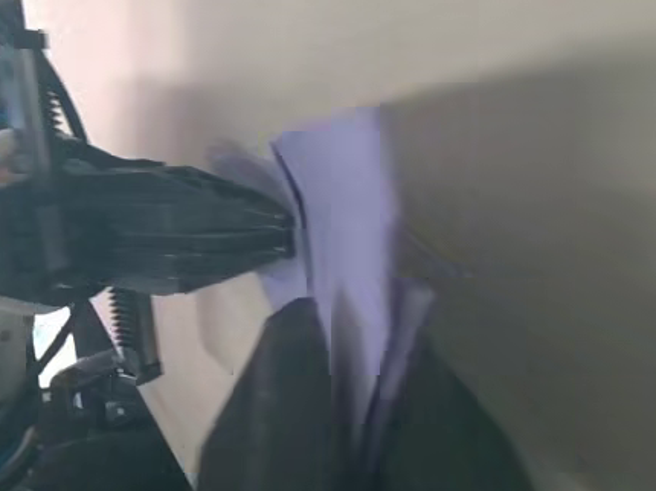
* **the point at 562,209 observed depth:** 8.7 cm
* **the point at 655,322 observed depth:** 7.8 cm
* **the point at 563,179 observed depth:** 8.6 cm
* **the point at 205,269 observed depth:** 15.0 cm
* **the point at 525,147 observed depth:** 9.0 cm
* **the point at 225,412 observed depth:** 7.1 cm
